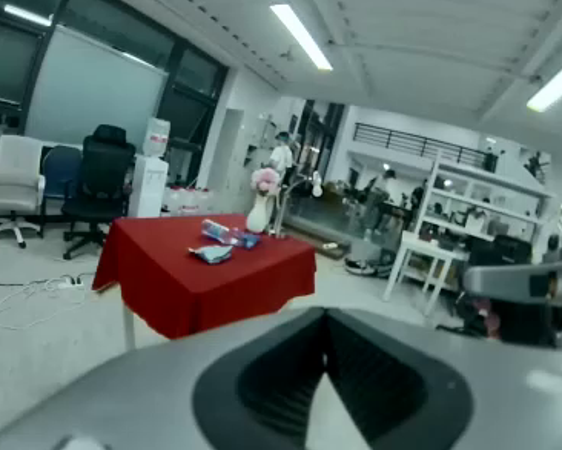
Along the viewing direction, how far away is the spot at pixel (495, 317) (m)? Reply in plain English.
The distance from the camera to the spot at pixel (495, 317) comes out to 0.16 metres.

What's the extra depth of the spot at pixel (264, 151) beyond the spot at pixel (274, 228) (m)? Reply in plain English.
Along the depth axis, the spot at pixel (264, 151) lies beyond the spot at pixel (274, 228) by 2.69 metres.

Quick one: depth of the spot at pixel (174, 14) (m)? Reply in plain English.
The spot at pixel (174, 14) is at a depth of 2.08 metres.

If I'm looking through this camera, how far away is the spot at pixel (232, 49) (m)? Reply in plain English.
The depth of the spot at pixel (232, 49) is 3.02 metres.

